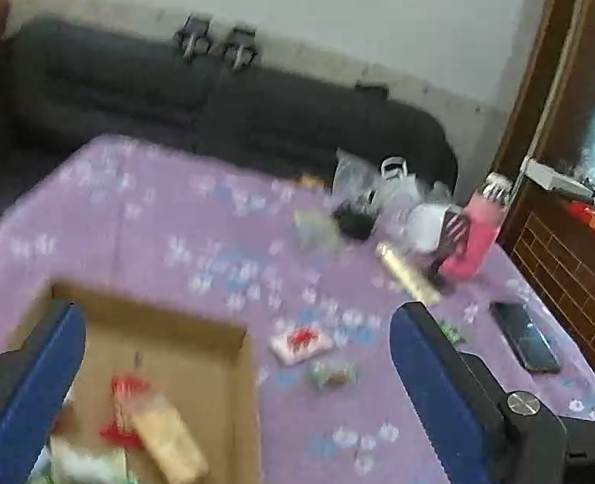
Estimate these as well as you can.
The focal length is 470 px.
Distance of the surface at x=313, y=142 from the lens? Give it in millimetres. About 1698 mm.
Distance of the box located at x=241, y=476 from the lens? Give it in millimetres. About 331 mm.
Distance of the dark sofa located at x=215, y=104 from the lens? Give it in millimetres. About 1581 mm.
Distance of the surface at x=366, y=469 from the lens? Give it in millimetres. About 391 mm.
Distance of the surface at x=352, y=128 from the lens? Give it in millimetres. About 1719 mm.
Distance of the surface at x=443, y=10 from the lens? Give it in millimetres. About 1748 mm.
